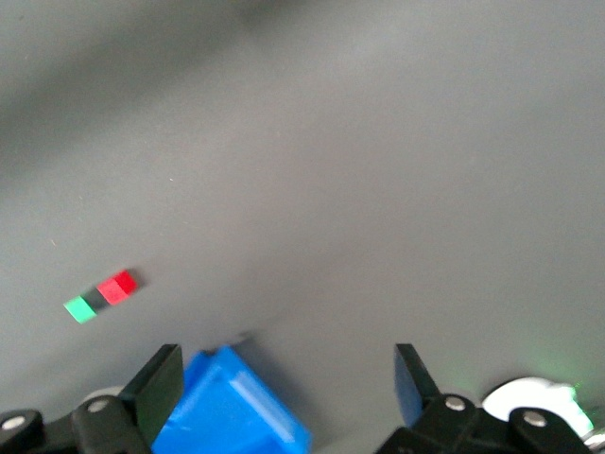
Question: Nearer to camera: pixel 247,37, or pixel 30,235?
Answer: Pixel 247,37

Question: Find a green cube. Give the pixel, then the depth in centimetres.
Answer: 79,310, 62 centimeters

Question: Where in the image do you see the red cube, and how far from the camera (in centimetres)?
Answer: 117,285, 59 centimeters

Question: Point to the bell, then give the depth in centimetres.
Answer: Bell not visible

